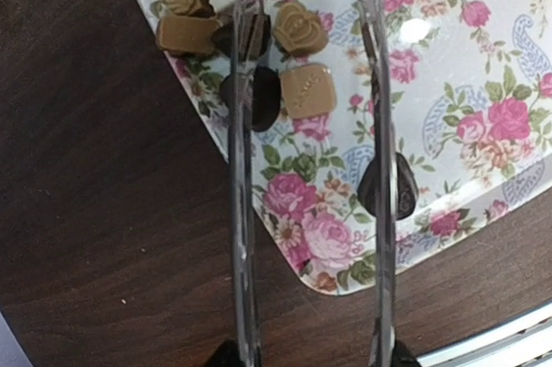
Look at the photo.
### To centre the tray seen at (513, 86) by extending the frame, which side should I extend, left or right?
Right

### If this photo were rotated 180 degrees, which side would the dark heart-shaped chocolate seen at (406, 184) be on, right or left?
Left

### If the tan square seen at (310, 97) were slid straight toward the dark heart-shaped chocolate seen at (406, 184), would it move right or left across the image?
Right

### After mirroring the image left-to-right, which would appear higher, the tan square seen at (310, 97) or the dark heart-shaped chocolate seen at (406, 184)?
The tan square

